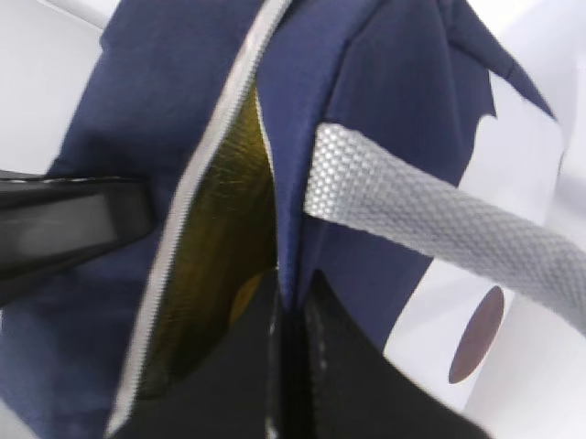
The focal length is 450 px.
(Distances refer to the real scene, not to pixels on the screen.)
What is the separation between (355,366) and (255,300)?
3.0 centimetres

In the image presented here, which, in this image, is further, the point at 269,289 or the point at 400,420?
the point at 269,289

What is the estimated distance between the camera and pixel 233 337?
3.28 inches

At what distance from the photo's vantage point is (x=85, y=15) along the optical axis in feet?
3.00

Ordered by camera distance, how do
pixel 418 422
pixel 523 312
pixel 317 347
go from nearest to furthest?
pixel 418 422, pixel 317 347, pixel 523 312

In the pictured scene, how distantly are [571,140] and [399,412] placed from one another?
280 mm

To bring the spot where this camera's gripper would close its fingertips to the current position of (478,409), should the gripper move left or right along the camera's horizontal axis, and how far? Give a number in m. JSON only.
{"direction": "right", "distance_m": 0.117}

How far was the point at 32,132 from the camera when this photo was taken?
0.87m

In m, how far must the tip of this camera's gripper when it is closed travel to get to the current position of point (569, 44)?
0.28

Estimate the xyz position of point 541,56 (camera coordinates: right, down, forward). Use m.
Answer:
(0.167, -0.099, 0.307)

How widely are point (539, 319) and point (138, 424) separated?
0.906 feet

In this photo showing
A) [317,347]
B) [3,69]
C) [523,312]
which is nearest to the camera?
[317,347]

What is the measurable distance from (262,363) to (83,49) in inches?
39.64

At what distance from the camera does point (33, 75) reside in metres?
0.87

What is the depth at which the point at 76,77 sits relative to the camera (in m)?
0.91

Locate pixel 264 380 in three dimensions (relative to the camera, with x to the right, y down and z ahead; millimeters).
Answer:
(-5, 28, 70)

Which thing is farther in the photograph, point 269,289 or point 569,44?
point 569,44

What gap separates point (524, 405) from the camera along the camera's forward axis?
270 mm

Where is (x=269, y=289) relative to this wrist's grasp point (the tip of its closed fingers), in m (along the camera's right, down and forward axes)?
(-0.005, -0.006, -0.019)

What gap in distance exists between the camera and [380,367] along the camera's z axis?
7.4cm

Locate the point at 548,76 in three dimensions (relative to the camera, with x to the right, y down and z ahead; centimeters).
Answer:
(16.8, -8.4, 30.1)

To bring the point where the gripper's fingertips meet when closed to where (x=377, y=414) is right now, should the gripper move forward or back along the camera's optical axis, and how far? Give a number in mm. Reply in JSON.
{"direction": "back", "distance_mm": 61}

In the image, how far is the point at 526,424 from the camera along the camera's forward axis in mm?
267

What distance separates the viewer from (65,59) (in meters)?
0.90

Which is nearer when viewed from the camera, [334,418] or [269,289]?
[334,418]
